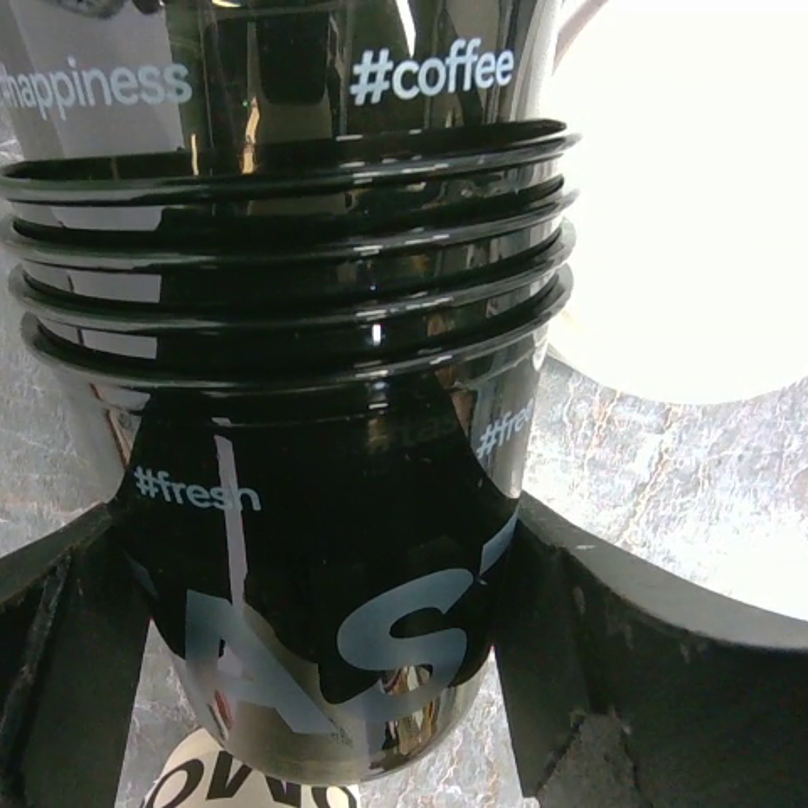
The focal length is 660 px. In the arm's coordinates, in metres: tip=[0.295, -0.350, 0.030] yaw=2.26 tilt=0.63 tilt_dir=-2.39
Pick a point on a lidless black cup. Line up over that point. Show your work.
Lidless black cup: pixel (313, 520)
Spot straight below the gripper: (322, 488)
Gap right in the picture ≈ 0.002 m
Gap up in the picture ≈ 0.019 m (measured parallel to the ground, though from here the point appears below the landing spot)
Picture right, in the arm's axes = (cos(yaw), sin(yaw)) = (cos(2.26), sin(2.26)) = (-0.636, 0.772)
Picture up, in the arm's axes = (-sin(yaw), cos(yaw)) = (-0.772, -0.636)
Move = gap right · picture right + gap up · picture up = 0.002 · (-0.636, 0.772) + 0.019 · (-0.772, -0.636) = (-0.016, -0.011) m
New position = tip + move = (0.295, -0.350) + (-0.016, -0.011) = (0.279, -0.361) m
Distance to move = √((-0.016)² + (-0.011)²) = 0.019 m
Lined up before the move (within 0.02 m)? 0.019 < 0.02, so yes
